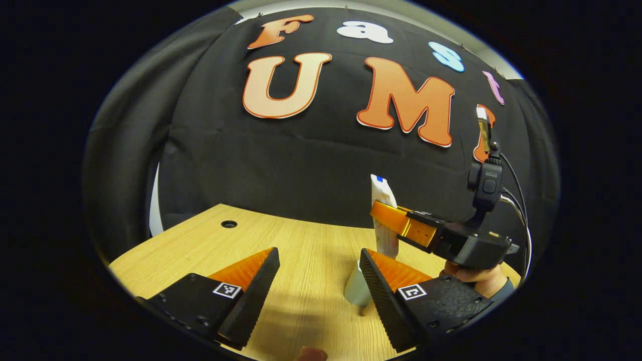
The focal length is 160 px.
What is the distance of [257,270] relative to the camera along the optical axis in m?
0.10

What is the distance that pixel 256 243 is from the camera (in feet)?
1.26

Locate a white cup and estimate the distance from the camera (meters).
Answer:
[357, 291], 0.205 meters

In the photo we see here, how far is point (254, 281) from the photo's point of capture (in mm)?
81

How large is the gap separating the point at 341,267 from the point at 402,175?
1.346ft

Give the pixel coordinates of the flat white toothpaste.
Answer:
(383,193)

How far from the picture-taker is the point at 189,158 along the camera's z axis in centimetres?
52.4

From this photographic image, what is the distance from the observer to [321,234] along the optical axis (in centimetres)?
49.7

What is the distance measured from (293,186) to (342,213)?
211mm

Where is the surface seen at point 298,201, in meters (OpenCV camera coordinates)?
(-0.076, 0.070, 0.568)

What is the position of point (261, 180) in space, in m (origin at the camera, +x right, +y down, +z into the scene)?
(-0.212, -0.014, 0.551)

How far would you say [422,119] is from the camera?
0.45m

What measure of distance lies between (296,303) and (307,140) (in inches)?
19.73

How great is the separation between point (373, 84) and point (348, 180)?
40.2cm

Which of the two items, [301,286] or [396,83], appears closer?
[301,286]

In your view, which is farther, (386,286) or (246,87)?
(246,87)

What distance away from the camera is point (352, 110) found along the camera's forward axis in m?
0.47

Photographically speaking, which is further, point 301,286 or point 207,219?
point 207,219

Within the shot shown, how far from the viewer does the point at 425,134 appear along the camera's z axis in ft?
1.51
